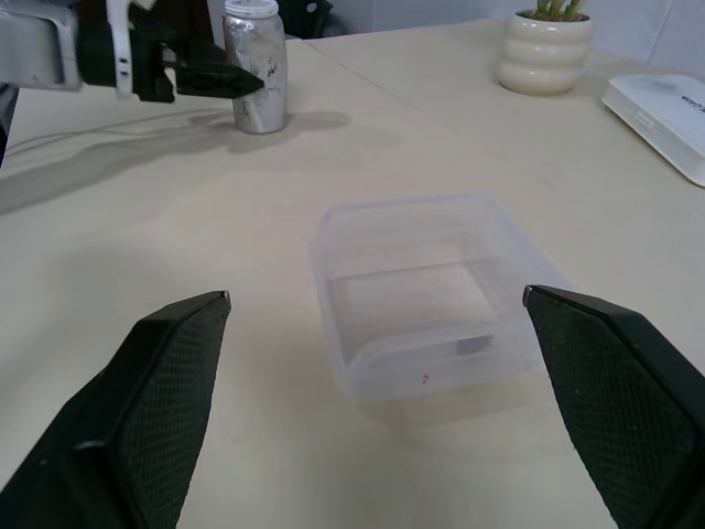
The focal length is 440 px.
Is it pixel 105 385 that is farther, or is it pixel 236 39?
pixel 236 39

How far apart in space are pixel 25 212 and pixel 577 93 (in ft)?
1.79

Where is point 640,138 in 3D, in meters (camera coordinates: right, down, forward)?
(0.269, -0.115, 0.391)

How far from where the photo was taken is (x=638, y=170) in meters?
0.35

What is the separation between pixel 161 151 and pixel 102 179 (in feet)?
0.18

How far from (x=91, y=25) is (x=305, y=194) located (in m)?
0.18

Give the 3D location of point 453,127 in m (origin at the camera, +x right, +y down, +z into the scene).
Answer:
(0.103, -0.131, 0.415)

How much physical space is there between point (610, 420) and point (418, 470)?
10.7cm

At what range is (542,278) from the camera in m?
0.25

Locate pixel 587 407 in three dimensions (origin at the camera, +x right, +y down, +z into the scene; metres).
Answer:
(0.044, 0.026, 0.077)

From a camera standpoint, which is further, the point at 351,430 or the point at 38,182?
the point at 38,182

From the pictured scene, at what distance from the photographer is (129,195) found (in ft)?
1.07

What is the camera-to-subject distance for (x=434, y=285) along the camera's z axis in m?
0.24

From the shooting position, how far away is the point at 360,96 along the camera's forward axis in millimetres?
480

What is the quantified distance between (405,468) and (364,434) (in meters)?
0.02

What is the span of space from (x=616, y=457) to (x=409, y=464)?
10.7 cm

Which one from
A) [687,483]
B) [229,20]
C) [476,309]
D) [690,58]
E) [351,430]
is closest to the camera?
[687,483]

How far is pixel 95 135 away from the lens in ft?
1.34

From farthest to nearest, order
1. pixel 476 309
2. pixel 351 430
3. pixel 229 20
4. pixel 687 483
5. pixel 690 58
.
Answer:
pixel 690 58, pixel 229 20, pixel 476 309, pixel 351 430, pixel 687 483

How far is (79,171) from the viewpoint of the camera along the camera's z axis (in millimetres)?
357

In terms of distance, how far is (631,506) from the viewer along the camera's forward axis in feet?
0.21

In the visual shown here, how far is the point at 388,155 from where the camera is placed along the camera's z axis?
37.0cm

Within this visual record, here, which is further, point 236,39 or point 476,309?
point 236,39
